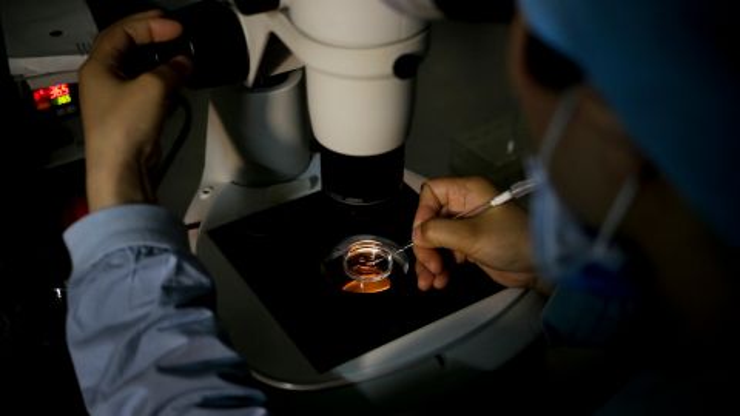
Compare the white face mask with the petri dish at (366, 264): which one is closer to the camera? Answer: white face mask
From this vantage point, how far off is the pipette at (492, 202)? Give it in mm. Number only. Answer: 780
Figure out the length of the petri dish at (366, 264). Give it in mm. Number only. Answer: 62
